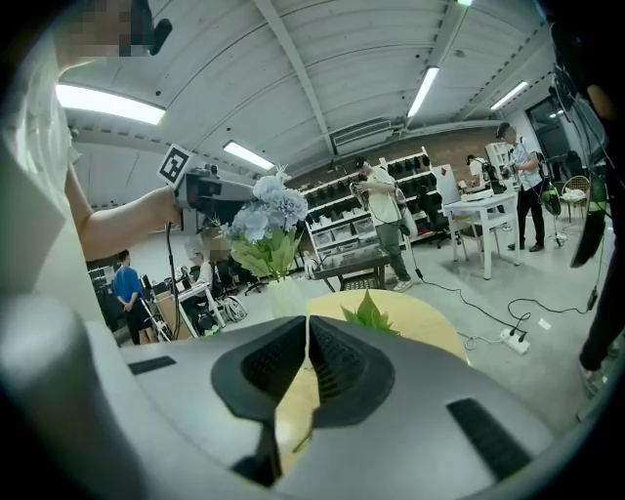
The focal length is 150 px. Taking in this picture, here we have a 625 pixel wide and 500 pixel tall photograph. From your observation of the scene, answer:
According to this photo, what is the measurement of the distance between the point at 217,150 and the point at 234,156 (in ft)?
1.432

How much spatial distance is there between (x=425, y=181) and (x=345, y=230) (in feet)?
6.696

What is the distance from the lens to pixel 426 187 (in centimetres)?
215.6

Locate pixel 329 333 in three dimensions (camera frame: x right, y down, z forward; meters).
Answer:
(0.011, 0.052, 0.080)

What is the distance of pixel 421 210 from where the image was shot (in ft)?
8.762

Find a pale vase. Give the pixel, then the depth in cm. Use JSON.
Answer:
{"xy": [284, 297], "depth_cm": 25.3}

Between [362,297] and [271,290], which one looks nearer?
[271,290]

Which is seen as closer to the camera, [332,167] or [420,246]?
[420,246]

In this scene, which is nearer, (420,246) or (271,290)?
(271,290)

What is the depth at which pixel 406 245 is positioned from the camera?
8.814 ft

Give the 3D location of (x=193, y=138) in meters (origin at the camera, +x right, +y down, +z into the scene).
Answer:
(-1.750, -1.618, 1.557)

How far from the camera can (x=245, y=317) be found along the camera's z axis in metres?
2.226

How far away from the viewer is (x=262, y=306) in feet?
8.490

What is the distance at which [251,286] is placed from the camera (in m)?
3.767

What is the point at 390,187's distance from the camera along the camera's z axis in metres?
1.400

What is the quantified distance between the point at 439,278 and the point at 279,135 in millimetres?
3419

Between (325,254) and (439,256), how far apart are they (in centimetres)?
226.1

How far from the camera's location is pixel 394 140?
286.0 centimetres
